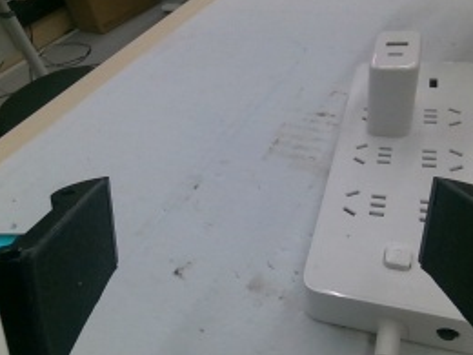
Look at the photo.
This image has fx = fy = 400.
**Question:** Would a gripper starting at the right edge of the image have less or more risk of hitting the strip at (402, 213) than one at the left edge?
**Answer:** more

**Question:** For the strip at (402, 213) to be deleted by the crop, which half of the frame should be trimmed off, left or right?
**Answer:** right

